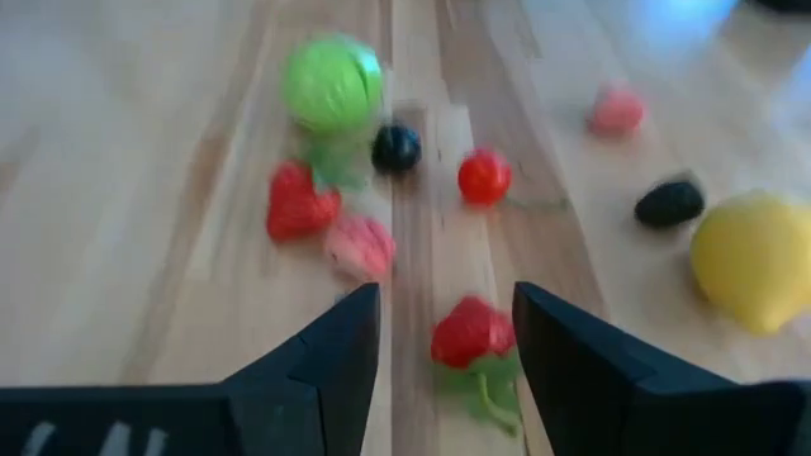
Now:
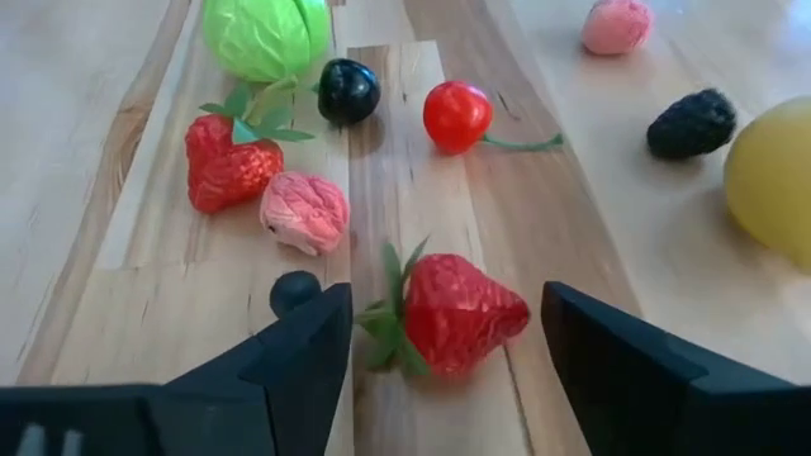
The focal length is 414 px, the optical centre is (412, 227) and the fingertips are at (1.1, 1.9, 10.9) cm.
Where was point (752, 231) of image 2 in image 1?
[708, 292]
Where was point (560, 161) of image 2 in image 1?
[564, 220]
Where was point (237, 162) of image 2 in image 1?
[311, 203]
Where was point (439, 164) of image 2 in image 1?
[465, 212]
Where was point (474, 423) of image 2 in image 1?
[483, 440]
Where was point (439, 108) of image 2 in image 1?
[471, 171]
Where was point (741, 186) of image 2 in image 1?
[704, 256]
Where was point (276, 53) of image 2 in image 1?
[338, 109]
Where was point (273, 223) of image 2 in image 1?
[336, 254]
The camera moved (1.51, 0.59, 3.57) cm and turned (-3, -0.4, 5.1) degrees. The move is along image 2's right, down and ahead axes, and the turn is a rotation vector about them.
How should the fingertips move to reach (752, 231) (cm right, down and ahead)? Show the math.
In image 1: (708, 292)
Lens distortion: small
Without the rotation = (708, 292) rotated by (3, 0.4, -5.1) degrees = (714, 244)
Shift in x = 714 - 752 = -38 px
Pixels from centre = 714 - 412 = 302 px
Depth = (focal length * move right - pixels from centre * move ahead) / shift = (414 * 1.51 - 302 * 3.57) / (-38) = (625.14 - 1078.14) / (-38) = -453 / (-38) = 11.9 cm
Right of the camera = (x - centre x) * depth / focal length = (752 - 412) * 11.9 / 414 = 9.8 cm
Down from the camera = (y - centre y) * depth / focal length = (231 - 227) * 11.9 / 414 = 0.1 cm
Offset = (right, down, depth) - fingertips = (9.8, 0.1, 11.9) - (1.1, 1.9, 10.9) = (8.7, -1.8, 1.0) cm
Between the fingers? no
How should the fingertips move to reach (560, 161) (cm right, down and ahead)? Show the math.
In image 1: (564, 220)
Lens distortion: small
Without the rotation = (564, 220) rotated by (3, 0.4, -5.1) degrees = (566, 185)
Shift in y = 185 - 161 = 24 px
Pixels from centre = 185 - 227 = -42 px
Depth = (focal length * move down - pixels from centre * move ahead) / shift = (414 * 0.59 - (-42) * 3.57) / 24 = (244.26 - (-149.94)) / 24 = 394.2 / 24 = 16.4 cm
Right of the camera = (x - centre x) * depth / focal length = (560 - 412) * 16.4 / 414 = 5.9 cm
Down from the camera = (y - centre y) * depth / focal length = (161 - 227) * 16.4 / 414 = -2.6 cm
Offset = (right, down, depth) - fingertips = (5.9, -2.6, 16.4) - (1.1, 1.9, 10.9) = (4.8, -4.5, 5.5) cm
Between the fingers? no
